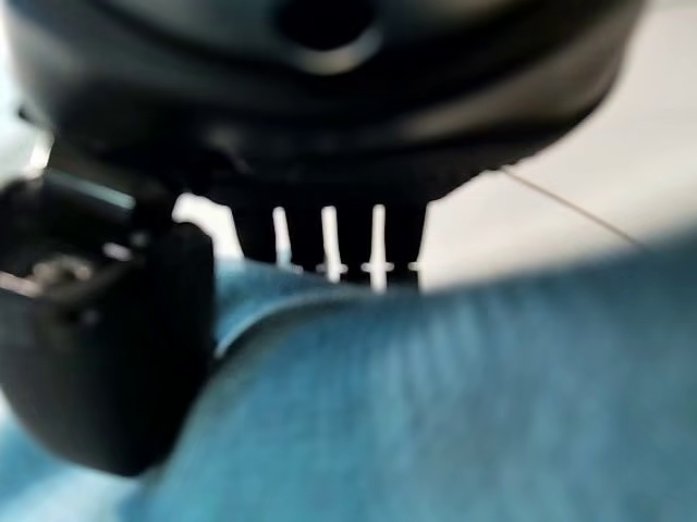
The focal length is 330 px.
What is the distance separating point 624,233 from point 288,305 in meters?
0.655

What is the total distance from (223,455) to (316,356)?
0.082 feet

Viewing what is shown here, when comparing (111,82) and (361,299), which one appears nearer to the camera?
(111,82)

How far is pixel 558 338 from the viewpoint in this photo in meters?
0.052

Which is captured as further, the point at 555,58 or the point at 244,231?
the point at 244,231

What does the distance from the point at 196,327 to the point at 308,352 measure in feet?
0.081

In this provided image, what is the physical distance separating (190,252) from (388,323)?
0.042 meters

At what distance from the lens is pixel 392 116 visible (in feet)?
0.174

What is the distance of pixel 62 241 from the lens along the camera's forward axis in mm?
60

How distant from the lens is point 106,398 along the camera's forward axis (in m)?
0.063

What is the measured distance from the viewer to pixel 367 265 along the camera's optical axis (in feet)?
0.422

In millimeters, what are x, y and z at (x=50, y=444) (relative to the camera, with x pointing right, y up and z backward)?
(-63, -36, -69)

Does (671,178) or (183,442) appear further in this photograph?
(671,178)

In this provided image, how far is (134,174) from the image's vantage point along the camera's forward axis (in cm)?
5.9

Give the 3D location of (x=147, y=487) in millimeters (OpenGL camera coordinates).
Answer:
(-40, -44, -67)

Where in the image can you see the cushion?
(468, 401)

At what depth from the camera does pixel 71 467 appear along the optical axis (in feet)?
0.271

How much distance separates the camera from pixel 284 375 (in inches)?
2.59
